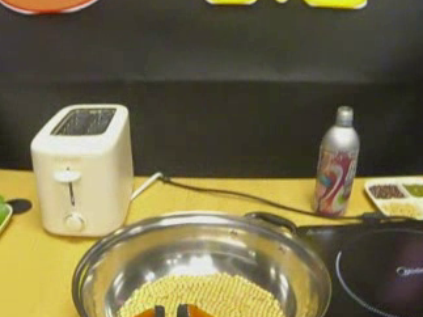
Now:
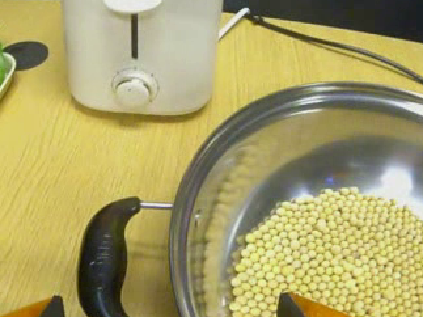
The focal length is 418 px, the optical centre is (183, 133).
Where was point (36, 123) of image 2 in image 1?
[24, 241]
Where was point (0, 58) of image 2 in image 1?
[3, 206]
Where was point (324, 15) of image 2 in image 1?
[216, 170]
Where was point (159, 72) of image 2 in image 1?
[87, 212]
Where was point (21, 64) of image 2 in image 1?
[16, 211]
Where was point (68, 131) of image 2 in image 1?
[41, 245]
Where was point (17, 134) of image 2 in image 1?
[12, 246]
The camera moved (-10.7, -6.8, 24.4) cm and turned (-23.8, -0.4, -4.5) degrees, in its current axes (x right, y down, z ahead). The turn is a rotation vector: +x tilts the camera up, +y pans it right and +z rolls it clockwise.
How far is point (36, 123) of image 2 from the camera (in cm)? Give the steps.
Match in image 1: (24, 241)
Lens distortion: too large to triangulate
Depth by eye ≈ 30.7 cm
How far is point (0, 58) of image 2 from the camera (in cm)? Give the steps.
Match in image 1: (3, 206)
Lens distortion: too large to triangulate
Depth by eye ≈ 32.4 cm
